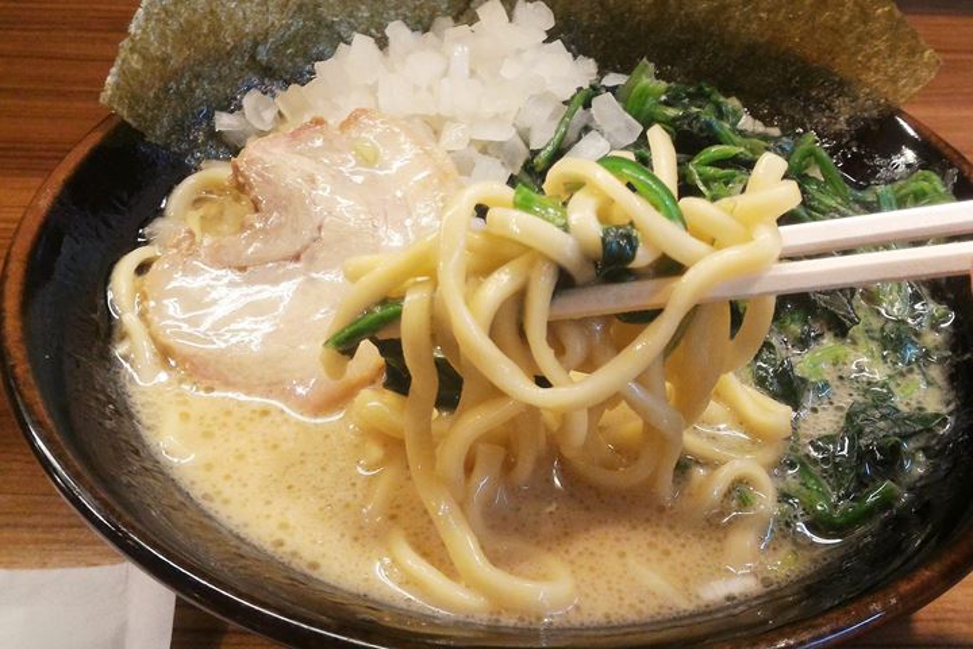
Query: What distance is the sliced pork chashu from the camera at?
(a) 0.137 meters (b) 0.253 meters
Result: b
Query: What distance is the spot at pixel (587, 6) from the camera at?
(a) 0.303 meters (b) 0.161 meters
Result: a
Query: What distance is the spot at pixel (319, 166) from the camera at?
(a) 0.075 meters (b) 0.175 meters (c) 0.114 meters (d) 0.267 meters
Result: d
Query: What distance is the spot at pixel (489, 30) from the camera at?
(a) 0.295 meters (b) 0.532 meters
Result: a
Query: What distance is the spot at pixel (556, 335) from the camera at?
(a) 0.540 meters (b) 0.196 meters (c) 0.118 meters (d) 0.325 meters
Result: b
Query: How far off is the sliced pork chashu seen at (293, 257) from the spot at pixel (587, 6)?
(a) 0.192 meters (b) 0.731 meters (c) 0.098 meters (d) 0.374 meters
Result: c
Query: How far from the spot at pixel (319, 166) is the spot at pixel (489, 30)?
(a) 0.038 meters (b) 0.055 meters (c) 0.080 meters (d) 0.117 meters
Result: b
